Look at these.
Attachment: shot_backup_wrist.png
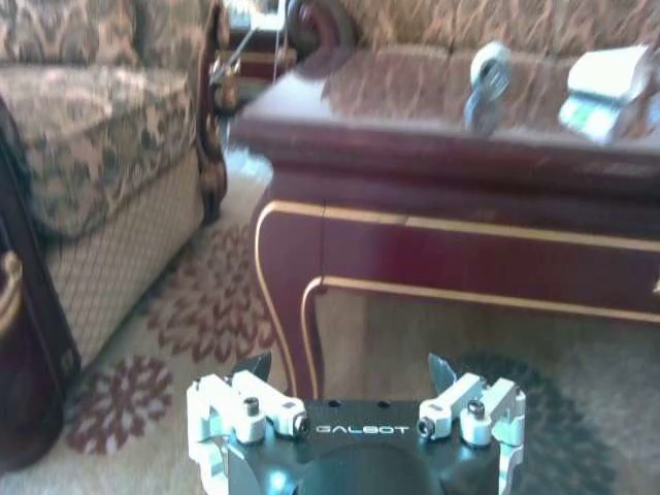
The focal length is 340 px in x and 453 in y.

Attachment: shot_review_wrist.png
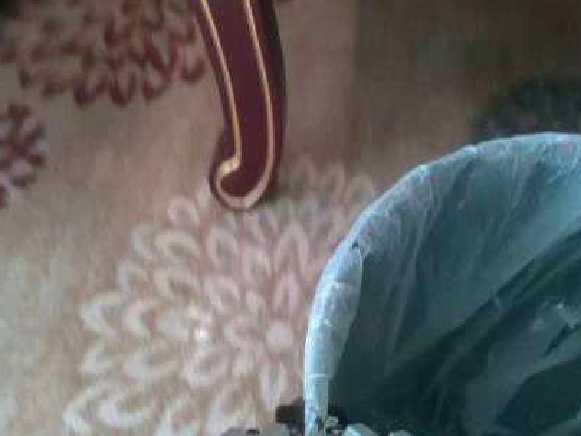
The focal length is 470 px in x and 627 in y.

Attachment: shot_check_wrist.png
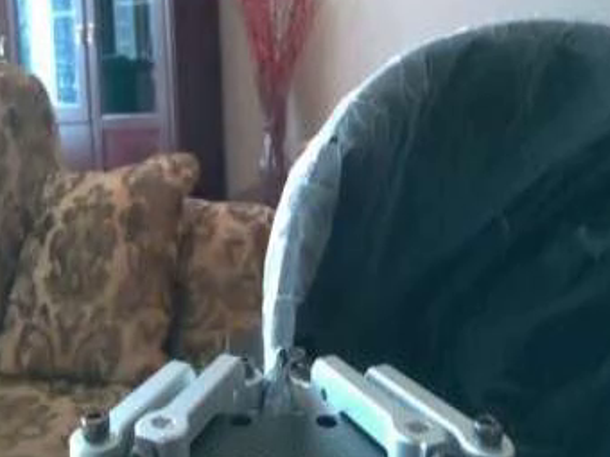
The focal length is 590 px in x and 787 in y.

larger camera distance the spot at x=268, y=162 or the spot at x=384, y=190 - the spot at x=268, y=162
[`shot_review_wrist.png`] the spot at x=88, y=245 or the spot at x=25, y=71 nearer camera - the spot at x=88, y=245
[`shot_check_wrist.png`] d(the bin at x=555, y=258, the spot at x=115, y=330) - 40.6 inches
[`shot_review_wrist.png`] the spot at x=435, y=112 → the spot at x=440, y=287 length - 22.1 inches
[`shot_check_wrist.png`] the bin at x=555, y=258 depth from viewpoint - 10.2 inches
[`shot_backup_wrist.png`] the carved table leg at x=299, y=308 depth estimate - 23.3 inches
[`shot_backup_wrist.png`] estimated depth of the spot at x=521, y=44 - 76.1 inches
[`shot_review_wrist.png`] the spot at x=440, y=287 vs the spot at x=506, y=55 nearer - the spot at x=440, y=287
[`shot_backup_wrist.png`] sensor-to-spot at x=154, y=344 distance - 35.9 inches
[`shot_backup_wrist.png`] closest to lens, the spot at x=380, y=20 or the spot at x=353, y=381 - the spot at x=353, y=381
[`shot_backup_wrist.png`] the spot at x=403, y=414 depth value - 5.2 inches
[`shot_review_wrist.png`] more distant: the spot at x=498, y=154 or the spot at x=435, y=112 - the spot at x=435, y=112
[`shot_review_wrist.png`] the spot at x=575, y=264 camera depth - 9.2 inches
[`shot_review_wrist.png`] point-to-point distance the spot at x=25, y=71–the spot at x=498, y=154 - 33.0 inches
